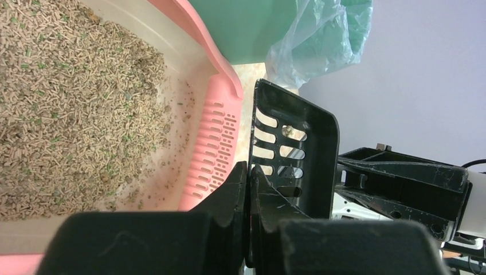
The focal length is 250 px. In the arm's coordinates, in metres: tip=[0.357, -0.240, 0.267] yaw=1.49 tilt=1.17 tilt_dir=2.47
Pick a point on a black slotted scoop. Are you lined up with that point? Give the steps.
Black slotted scoop: at (299, 170)
Spot straight below the gripper: (88, 153)
Offset right in the image ~ 0.070 m
Offset up in the image ~ -0.008 m
Image right, in the arm's axes = (cos(yaw), sin(yaw)) = (cos(1.49), sin(1.49)) = (0.081, 0.997)
Image up, in the arm's axes = (-sin(yaw), cos(yaw)) = (-0.997, 0.081)
Move = offset right * image right + offset up * image up = 0.070 * (0.081, 0.997) + (-0.008) * (-0.997, 0.081) = (0.014, 0.069) m
Target = tip + move = (0.357, -0.240) + (0.014, 0.069) = (0.371, -0.171) m
Length of the move = sqrt(0.014**2 + 0.069**2) = 0.070 m
Lined up (within 0.02 m)? 0.070 >= 0.02, so no
